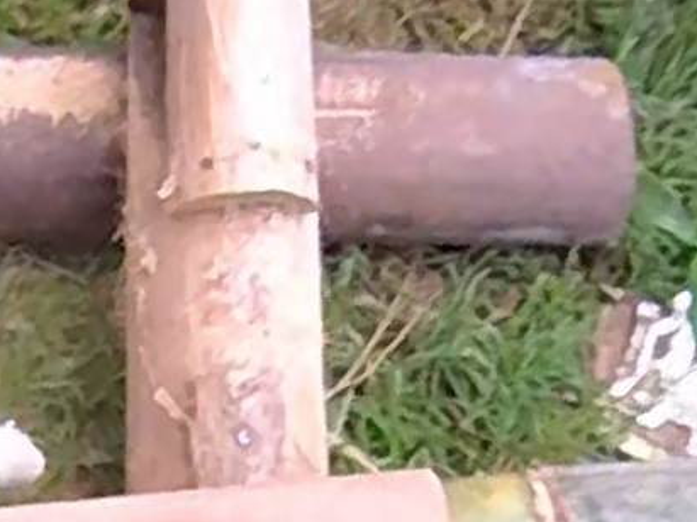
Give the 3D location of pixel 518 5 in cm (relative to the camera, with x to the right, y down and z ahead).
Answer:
(10.5, -16.0, 82.9)

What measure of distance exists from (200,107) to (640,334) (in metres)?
0.30

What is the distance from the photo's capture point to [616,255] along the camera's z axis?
740mm

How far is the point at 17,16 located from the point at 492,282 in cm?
31.0

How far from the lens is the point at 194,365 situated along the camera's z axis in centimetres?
53.4

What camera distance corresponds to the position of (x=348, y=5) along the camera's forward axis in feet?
2.67

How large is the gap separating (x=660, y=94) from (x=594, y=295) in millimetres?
131

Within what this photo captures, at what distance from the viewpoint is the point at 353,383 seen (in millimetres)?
676

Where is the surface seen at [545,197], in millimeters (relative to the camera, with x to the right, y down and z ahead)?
(100, -33, 681)

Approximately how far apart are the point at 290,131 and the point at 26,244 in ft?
0.65

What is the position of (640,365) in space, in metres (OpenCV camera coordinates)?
(0.157, 0.057, 0.724)

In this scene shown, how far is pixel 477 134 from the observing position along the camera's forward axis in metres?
0.67

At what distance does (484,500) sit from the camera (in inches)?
18.55

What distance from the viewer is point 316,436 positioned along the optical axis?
21.55 inches

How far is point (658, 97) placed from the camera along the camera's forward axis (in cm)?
77.4

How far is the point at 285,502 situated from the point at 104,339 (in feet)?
0.80

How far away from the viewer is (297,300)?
575 millimetres
